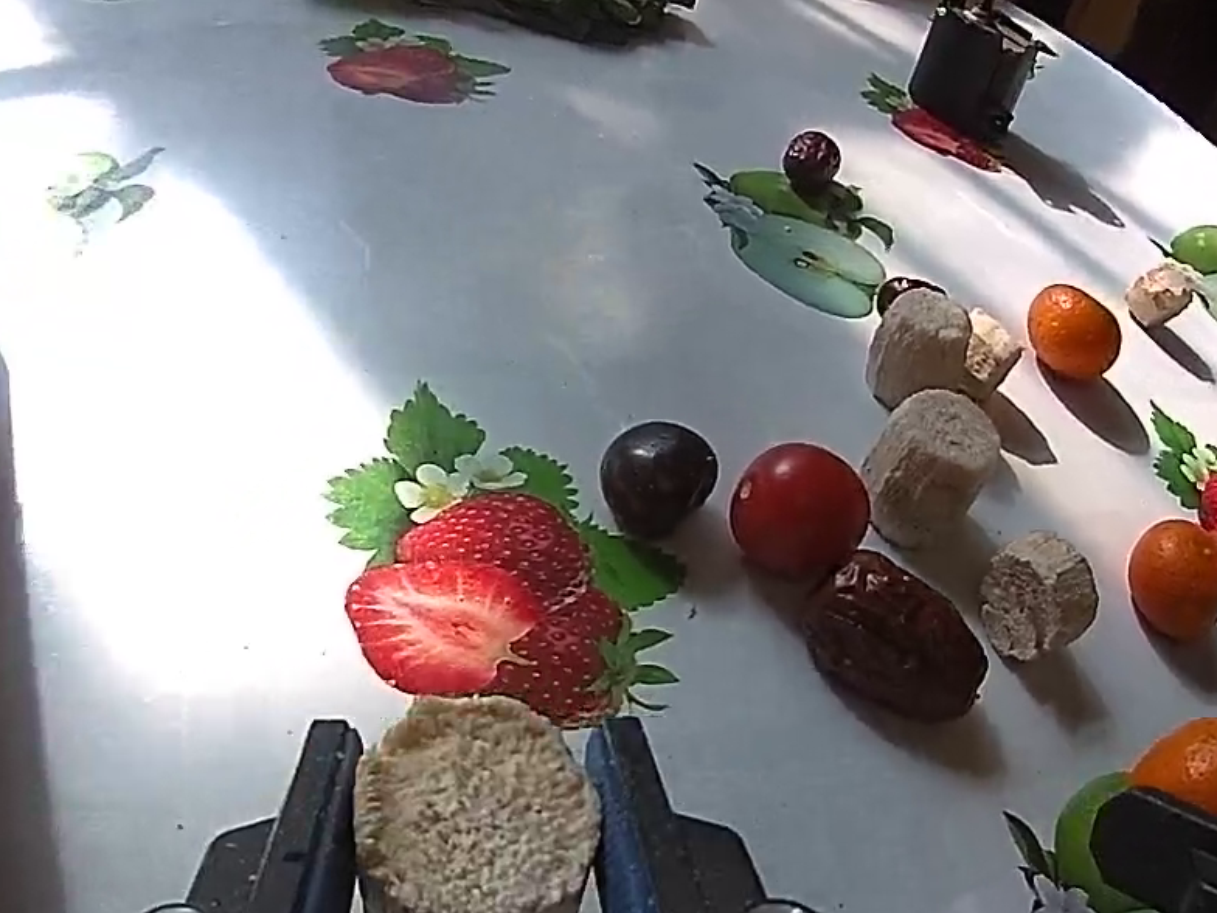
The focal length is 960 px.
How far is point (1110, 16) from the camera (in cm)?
103.3
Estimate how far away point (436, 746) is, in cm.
11.0
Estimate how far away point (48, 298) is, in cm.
24.8
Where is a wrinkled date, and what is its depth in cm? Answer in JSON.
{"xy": [888, 638], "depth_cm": 18.2}
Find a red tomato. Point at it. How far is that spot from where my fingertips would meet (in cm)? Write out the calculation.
Where the fingertips would meet: at (473, 745), depth ≈ 13.1 cm
Red tomato: at (793, 505), depth ≈ 19.9 cm
Ahead = object depth - fingertip depth = 19.9 - 13.1 = 6.8 cm
Right of the fingertips ≈ 6.9 cm
Down from the fingertips ≈ -3.3 cm
Total distance = sqrt(ahead^2 + right^2 + down^2) = sqrt(6.8^2 + 6.9^2 + (-3.3)^2) = 10.2 cm
